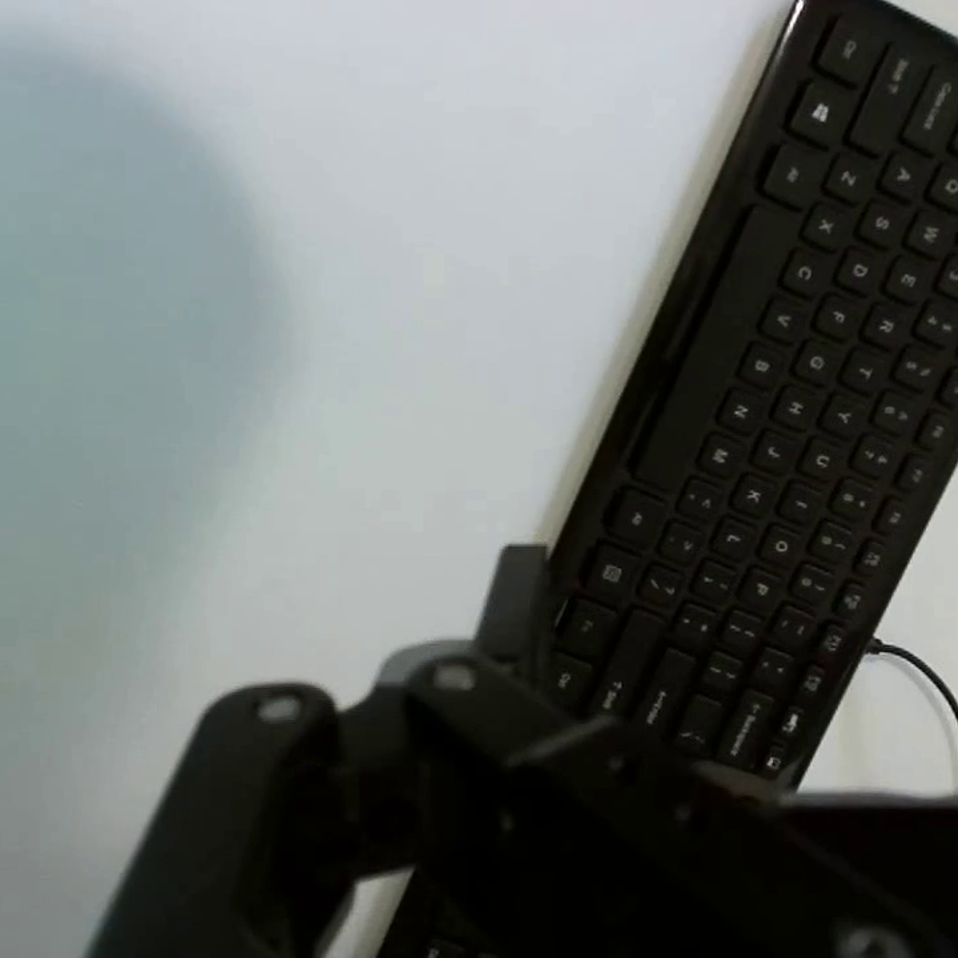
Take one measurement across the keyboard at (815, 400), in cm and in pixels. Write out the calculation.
Actual size: about 13.5 cm
Edges: (655, 321), (953, 469)
Size in pixels = sqrt((953 - 655)^2 + (469 - 321)^2) = 333 px
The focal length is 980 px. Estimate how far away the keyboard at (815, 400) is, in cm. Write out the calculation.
Depth = focal length * actual size / size in pixels = 980 * 13.5 / 333 = 39.7 cm
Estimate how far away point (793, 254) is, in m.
0.37
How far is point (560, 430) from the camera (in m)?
0.38
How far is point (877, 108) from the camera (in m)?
0.36
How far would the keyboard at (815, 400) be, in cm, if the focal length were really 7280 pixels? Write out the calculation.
Depth = focal length * actual size / size in pixels = 7280 * 13.5 / 333 = 295.1 cm
